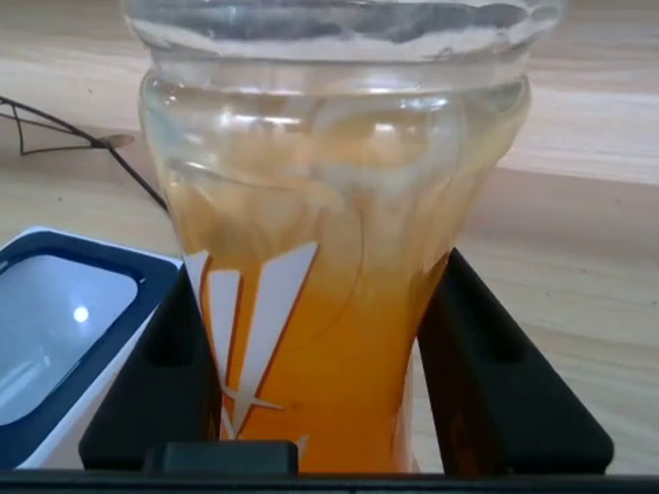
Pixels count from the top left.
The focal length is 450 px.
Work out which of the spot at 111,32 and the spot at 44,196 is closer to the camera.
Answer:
spot at 44,196
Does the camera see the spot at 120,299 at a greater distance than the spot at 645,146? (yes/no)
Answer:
no
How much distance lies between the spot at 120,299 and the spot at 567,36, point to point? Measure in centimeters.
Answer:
38.6
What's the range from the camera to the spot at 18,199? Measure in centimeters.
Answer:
37.0
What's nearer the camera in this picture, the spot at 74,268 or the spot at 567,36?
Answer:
spot at 74,268
